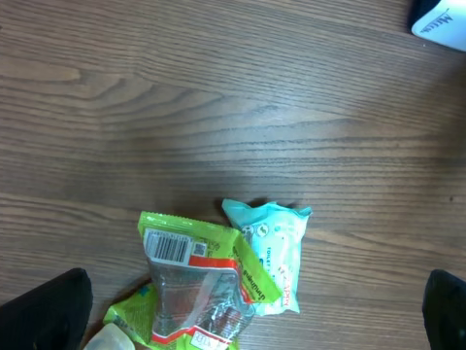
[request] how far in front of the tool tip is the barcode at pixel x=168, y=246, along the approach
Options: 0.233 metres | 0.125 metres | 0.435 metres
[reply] 0.125 metres
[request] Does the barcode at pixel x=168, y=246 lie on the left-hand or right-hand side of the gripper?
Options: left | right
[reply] left
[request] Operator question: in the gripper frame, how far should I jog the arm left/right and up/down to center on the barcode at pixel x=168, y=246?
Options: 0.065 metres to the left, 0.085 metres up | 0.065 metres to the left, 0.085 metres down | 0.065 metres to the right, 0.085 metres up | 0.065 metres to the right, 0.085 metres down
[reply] 0.065 metres to the left, 0.085 metres down
